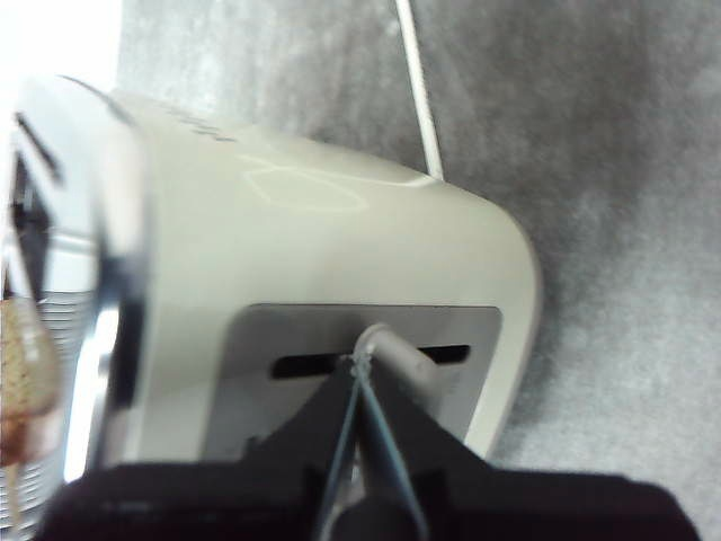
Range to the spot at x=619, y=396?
19 cm.

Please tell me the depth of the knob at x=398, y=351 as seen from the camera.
13 cm.

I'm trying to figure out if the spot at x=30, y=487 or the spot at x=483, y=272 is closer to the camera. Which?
The spot at x=30, y=487.

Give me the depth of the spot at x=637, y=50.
19 cm.

